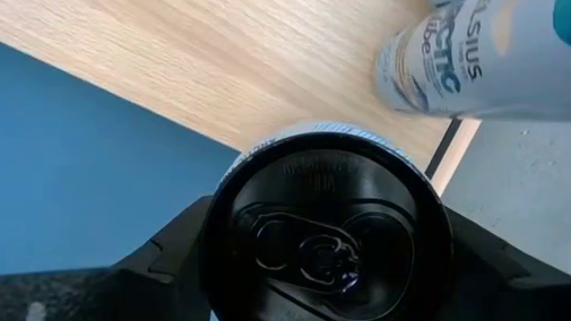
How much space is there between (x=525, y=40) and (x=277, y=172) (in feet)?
0.294

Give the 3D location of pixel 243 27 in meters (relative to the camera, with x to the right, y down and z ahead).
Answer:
(-0.025, -0.078, 0.213)

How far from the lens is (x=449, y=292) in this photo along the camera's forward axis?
0.254 feet

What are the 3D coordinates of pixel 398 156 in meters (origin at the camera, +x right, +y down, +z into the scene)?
(0.023, -0.001, 0.075)

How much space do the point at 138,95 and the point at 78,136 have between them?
78 millimetres

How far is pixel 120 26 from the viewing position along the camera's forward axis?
0.203 meters

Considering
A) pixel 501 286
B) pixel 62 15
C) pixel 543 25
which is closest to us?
pixel 501 286

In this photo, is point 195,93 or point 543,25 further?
point 195,93

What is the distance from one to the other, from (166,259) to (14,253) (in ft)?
0.870

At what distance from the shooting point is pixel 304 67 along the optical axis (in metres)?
0.221

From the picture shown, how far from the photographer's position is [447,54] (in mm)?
149

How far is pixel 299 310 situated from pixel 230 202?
27 mm

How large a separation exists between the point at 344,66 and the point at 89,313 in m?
0.209

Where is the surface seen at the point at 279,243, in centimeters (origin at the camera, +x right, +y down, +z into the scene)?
(-0.1, 1.7, 7.7)

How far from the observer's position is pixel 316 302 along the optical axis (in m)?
0.078

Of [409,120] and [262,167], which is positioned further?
[409,120]

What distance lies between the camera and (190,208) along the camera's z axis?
0.092 m

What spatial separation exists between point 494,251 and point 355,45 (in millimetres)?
175

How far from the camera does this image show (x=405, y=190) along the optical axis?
0.077 meters

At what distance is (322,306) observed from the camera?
0.078m

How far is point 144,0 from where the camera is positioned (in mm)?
203

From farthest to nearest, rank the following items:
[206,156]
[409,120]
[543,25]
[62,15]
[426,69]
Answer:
[206,156] > [409,120] > [62,15] > [426,69] > [543,25]

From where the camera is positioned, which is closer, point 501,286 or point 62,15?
point 501,286
